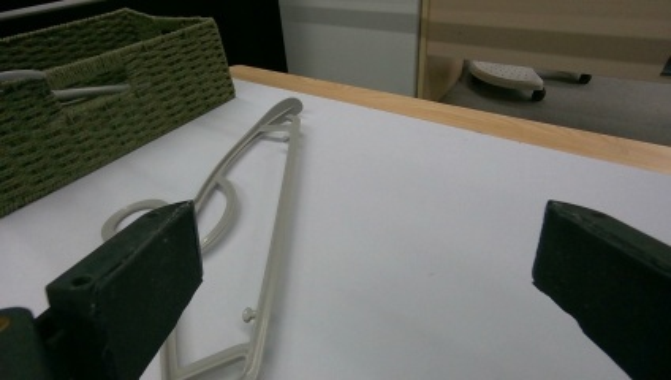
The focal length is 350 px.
Query: How far do you reckon the bench at (428,238) is from the spot at pixel (553,87)? It may not be in the frame, in which case answer can't see it.
Result: 187.2 centimeters
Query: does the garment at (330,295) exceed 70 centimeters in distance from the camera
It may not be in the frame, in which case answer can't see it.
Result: can't see it
Query: At which pixel can you see the basket, and how far away, in cm? It may not be in the frame, in which case answer can't see it.
Result: (111,102), 41.7 centimeters
